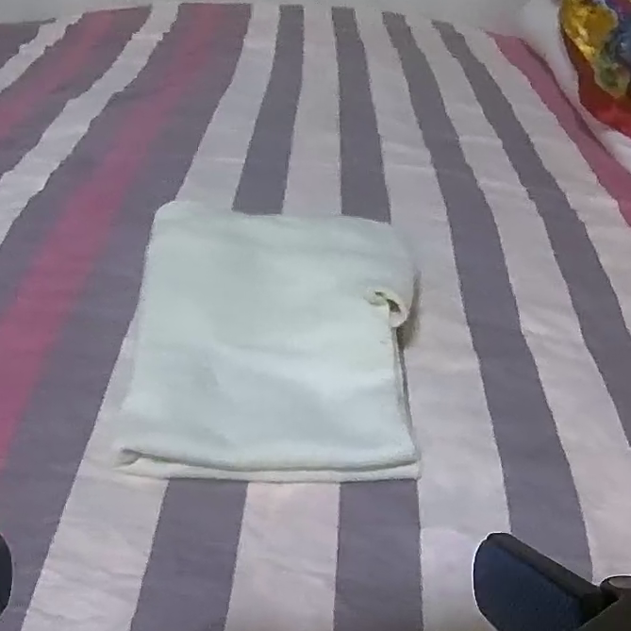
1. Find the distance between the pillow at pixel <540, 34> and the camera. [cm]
Depth: 106.0 centimetres.
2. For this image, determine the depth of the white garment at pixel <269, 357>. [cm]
Looks like 46.6 centimetres.
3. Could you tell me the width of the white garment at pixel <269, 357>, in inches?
I'd say 6.8 inches.
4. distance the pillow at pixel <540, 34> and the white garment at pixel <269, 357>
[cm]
About 97.0 centimetres.
